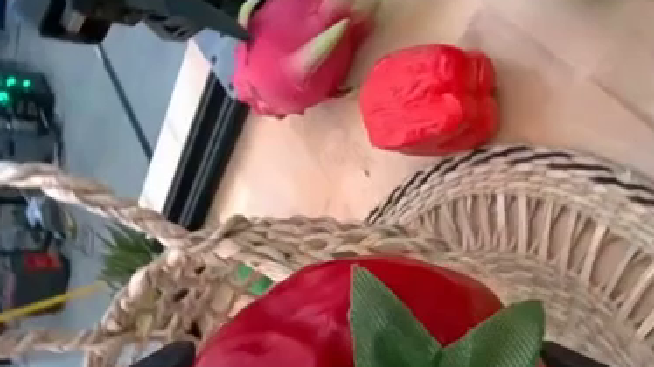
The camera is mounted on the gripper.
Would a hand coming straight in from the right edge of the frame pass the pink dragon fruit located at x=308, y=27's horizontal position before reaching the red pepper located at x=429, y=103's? no
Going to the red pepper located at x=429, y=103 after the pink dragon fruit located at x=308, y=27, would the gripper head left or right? right
